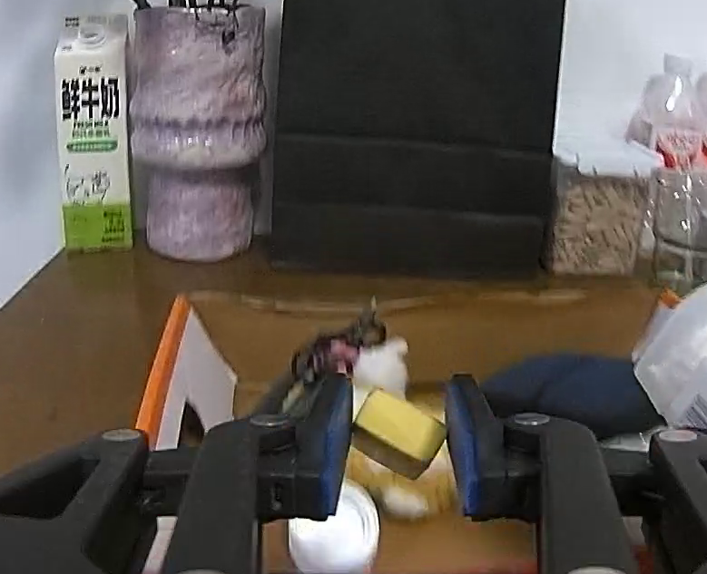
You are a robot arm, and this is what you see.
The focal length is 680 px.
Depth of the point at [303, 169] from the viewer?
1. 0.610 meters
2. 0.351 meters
1. 0.610 meters
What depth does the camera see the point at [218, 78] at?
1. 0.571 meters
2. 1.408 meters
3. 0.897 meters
1. 0.571 meters
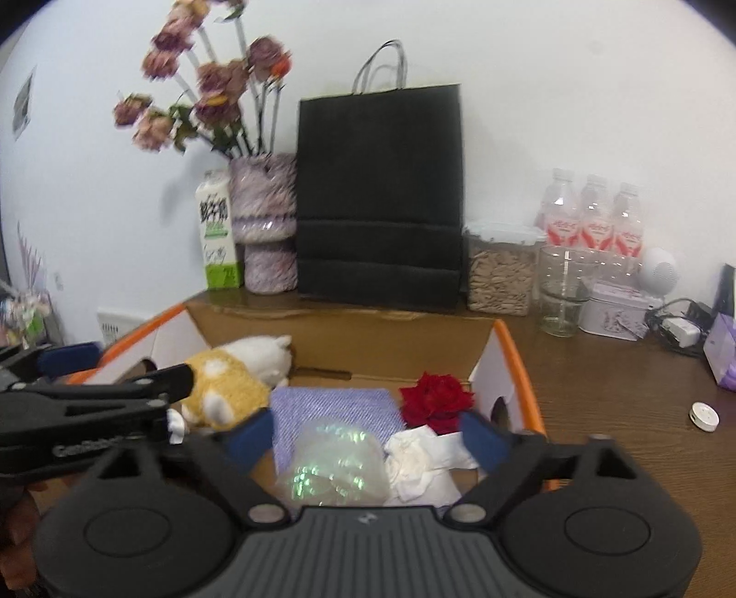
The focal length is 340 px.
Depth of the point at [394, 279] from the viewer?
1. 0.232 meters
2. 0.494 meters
2. 0.494 meters
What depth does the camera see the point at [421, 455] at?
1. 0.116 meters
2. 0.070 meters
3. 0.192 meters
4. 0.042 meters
3. 0.192 meters
